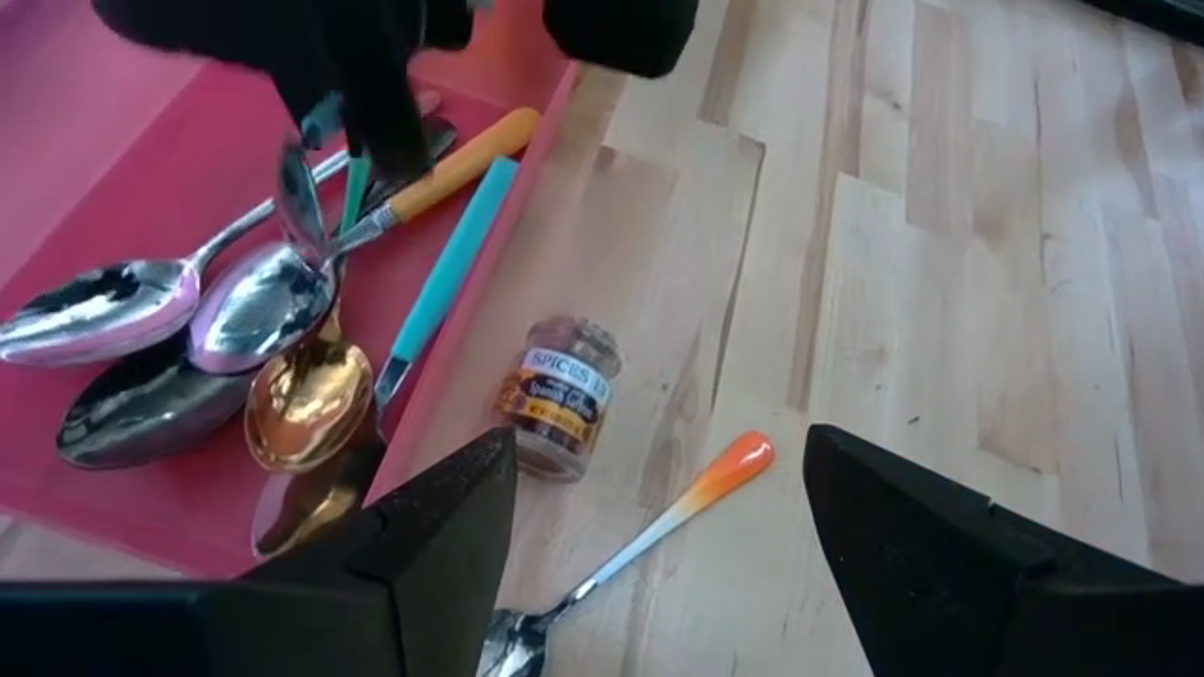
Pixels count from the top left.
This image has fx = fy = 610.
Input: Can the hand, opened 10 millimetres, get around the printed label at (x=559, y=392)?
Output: no
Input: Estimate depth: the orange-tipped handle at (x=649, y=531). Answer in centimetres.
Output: 24.0 centimetres
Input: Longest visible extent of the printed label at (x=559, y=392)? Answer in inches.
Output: 1.4 inches
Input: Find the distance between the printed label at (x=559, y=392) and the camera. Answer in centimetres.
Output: 21.6 centimetres
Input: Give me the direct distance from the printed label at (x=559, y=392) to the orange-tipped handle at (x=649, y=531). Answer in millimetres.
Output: 70 millimetres
